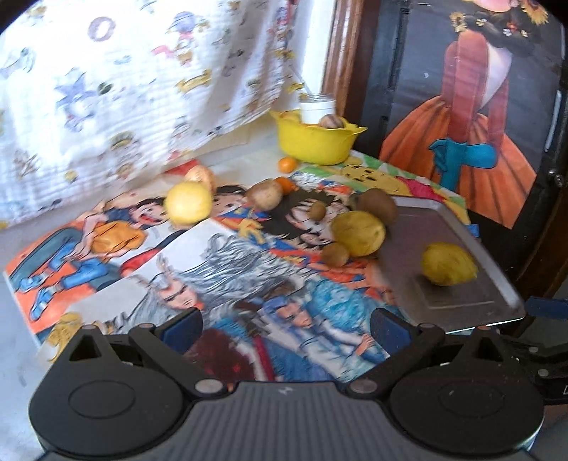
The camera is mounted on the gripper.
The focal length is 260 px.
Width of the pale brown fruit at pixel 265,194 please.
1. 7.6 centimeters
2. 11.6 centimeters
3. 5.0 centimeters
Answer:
3
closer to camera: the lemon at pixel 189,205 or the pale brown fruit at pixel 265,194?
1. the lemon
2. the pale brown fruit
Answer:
1
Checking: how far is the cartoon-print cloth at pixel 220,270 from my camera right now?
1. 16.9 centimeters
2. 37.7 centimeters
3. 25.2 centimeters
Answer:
3
